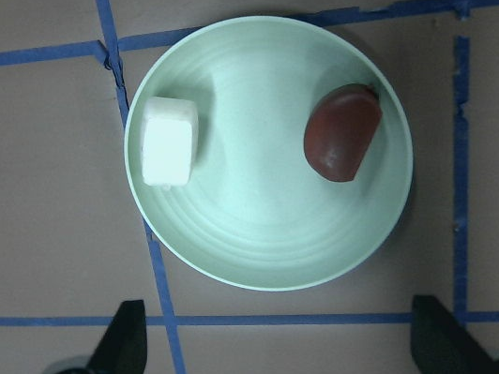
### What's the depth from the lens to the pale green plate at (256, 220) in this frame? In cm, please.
It's roughly 33.7 cm from the lens.

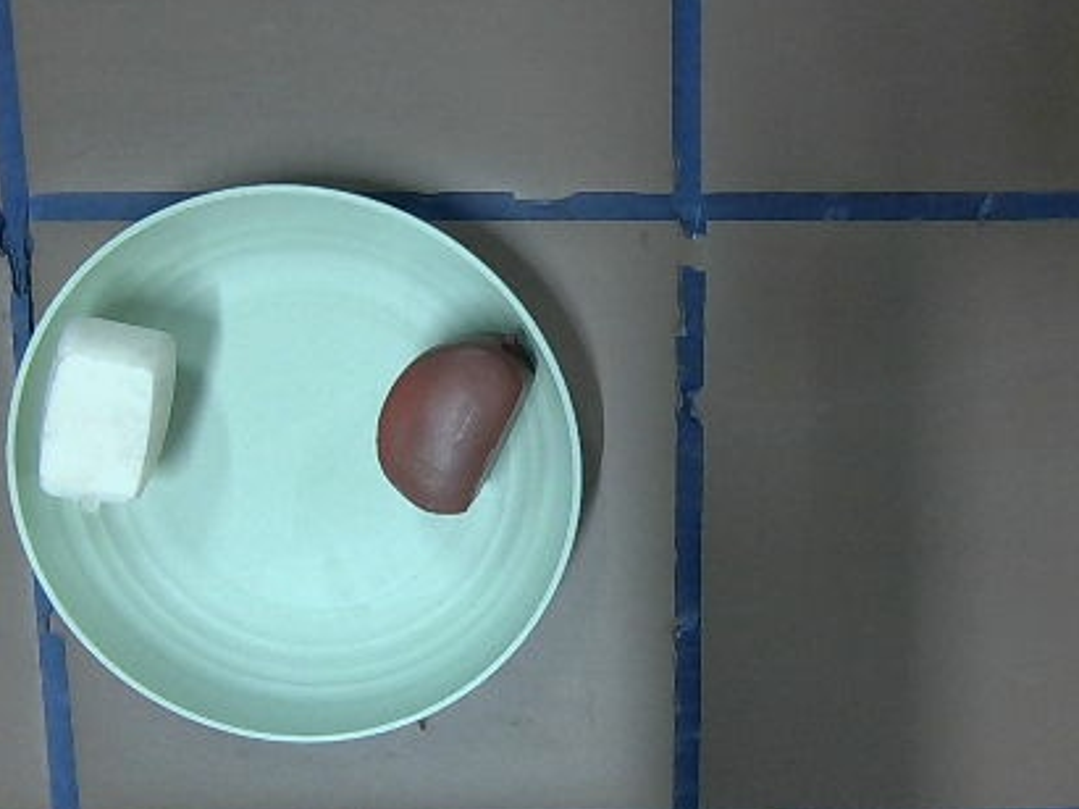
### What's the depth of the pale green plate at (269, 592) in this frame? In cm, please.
It's roughly 45.3 cm from the lens.

